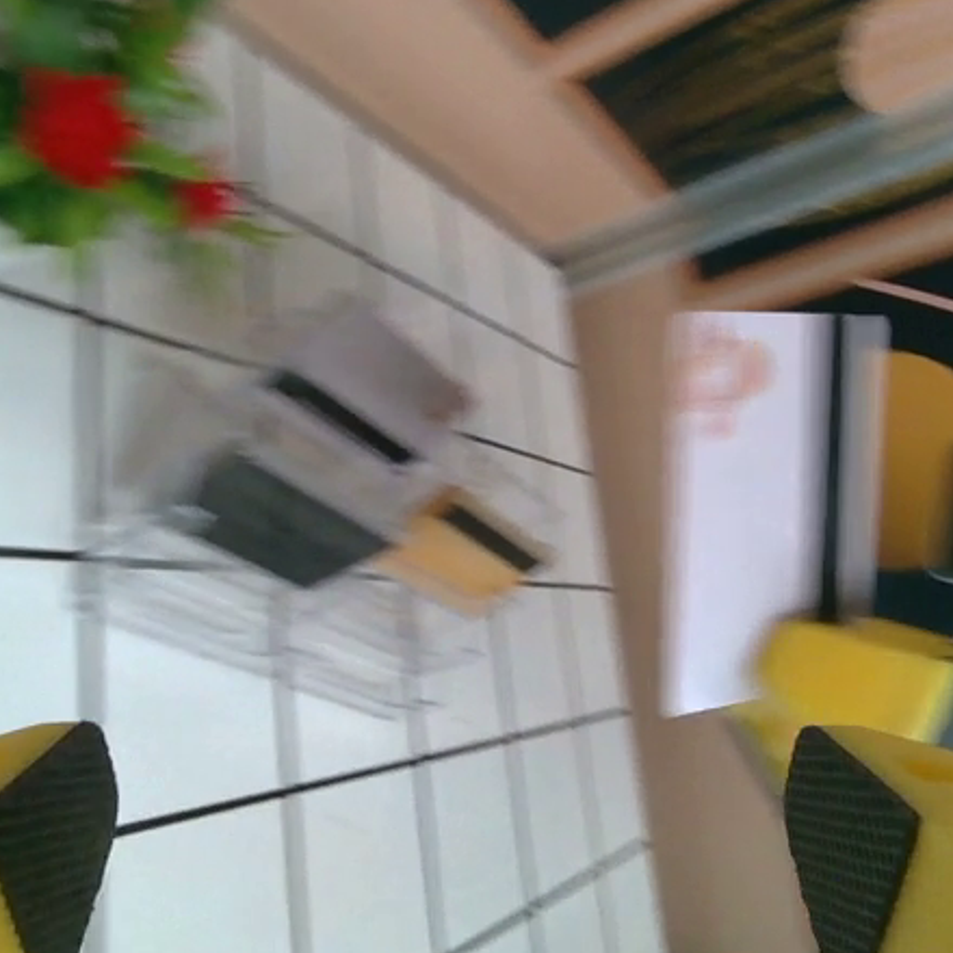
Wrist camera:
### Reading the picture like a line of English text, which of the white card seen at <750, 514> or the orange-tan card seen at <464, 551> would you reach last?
the white card

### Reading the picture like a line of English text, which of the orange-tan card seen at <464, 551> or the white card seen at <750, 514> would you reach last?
the white card

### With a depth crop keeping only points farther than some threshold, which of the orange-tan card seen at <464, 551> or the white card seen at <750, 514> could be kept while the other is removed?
the orange-tan card

